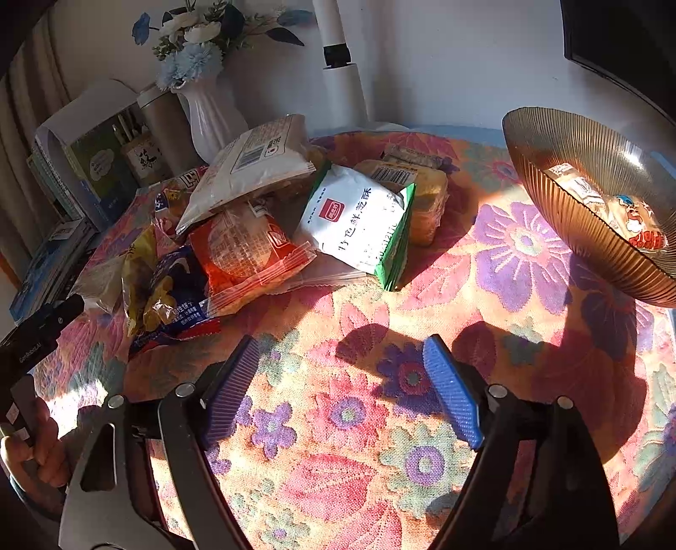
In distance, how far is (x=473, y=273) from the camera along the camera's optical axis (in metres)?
0.158

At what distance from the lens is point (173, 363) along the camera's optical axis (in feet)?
0.508

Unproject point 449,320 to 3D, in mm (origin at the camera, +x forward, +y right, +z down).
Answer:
(142, 65, 28)

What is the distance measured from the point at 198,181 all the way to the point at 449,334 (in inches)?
9.35

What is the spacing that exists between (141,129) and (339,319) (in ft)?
1.798

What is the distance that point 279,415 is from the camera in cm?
12.4

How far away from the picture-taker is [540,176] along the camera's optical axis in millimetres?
115

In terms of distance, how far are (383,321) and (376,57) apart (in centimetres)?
37.1

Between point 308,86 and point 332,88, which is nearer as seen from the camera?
point 332,88

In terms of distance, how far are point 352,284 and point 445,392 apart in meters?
0.101

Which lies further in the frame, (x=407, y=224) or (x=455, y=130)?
(x=455, y=130)

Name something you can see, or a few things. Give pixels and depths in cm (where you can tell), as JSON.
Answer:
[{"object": "yellow wrapped snack", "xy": [427, 198], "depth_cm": 16.4}, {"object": "white-and-green packet", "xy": [359, 220], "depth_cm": 15.0}, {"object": "orange-red packet", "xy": [249, 253], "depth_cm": 14.0}, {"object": "ribbed amber bowl", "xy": [562, 228]}]

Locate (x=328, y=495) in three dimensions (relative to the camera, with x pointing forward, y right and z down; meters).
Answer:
(0.092, -0.005, 0.108)

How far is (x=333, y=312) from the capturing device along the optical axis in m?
0.161

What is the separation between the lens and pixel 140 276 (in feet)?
0.575

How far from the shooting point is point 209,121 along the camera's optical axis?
30.8cm

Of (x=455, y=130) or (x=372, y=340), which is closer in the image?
(x=372, y=340)

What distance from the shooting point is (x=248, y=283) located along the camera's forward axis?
13.9cm
